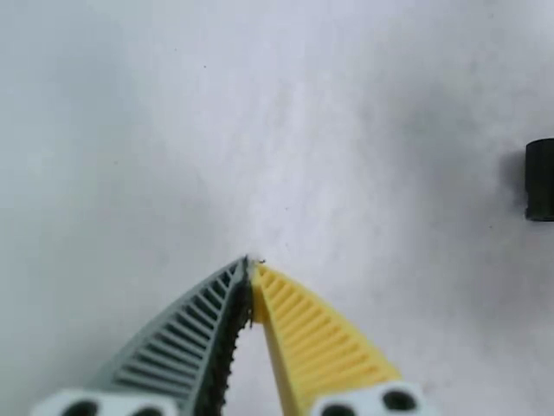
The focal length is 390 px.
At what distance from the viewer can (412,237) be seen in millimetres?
178

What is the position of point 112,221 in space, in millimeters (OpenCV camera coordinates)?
(-83, 7, 194)

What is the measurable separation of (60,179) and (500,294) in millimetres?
217

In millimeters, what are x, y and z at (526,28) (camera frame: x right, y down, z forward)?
(119, -86, 186)

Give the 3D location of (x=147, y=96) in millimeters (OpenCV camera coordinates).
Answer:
(-68, -58, 203)

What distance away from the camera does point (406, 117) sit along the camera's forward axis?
0.186 metres

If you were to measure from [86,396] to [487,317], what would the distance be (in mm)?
160

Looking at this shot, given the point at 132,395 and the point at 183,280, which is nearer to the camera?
the point at 132,395

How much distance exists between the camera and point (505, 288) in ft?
0.561

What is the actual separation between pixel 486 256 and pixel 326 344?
0.112 meters

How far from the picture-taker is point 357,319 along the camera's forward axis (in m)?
0.175

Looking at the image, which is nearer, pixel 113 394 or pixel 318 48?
pixel 113 394

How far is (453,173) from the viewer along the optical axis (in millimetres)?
180

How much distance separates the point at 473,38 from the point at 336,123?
0.077 metres

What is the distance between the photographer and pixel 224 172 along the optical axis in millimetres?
192

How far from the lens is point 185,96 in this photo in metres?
0.200

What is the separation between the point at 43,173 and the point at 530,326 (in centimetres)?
24.1

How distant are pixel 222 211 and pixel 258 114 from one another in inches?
2.03

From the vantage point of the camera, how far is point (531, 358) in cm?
16.5

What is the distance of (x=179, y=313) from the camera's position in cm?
10.2
